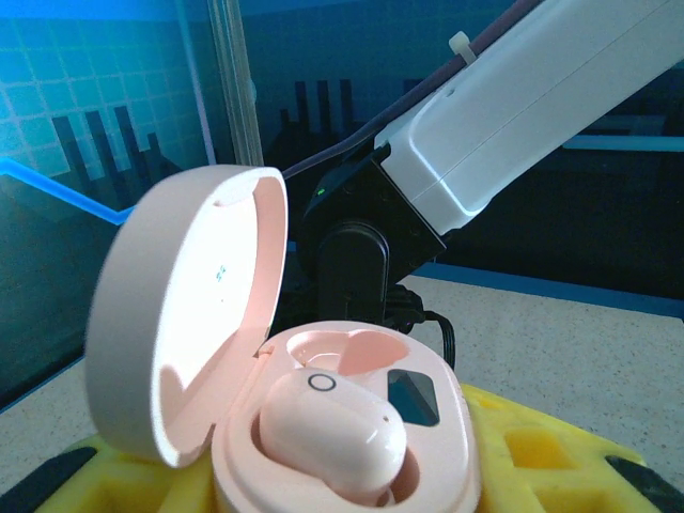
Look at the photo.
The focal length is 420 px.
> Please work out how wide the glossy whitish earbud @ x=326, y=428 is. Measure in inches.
0.6
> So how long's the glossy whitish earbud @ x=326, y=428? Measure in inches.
0.9
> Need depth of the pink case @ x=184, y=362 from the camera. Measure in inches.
3.2
